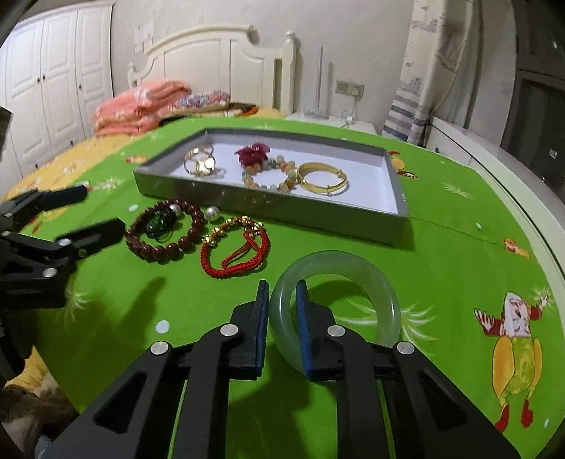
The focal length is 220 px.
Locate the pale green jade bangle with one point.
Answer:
(336, 305)

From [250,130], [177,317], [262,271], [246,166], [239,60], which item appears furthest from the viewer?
[239,60]

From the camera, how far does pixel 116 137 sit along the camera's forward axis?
3.693 feet

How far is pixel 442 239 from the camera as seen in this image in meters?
0.193

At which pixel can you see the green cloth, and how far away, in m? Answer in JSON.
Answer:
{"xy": [462, 269], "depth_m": 0.162}

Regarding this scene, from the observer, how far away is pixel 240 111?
1.174 m

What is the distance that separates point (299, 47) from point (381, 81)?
0.551m

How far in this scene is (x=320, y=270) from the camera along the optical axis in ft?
0.446

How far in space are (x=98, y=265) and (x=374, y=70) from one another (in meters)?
1.515

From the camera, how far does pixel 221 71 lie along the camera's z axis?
4.126 ft

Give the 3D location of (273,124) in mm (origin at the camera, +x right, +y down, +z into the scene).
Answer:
(-20, -236, 469)

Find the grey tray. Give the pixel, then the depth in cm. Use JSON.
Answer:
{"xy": [276, 206], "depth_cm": 19.2}

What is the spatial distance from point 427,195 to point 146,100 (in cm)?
151.7

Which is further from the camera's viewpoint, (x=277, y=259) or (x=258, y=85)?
(x=258, y=85)

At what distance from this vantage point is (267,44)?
109.8cm

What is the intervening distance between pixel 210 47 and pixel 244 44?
0.265 metres

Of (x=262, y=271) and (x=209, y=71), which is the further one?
(x=209, y=71)

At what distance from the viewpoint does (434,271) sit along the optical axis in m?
0.162

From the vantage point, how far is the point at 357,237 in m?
0.190

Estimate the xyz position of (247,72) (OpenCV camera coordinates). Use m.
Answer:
(-0.233, -1.053, 1.230)
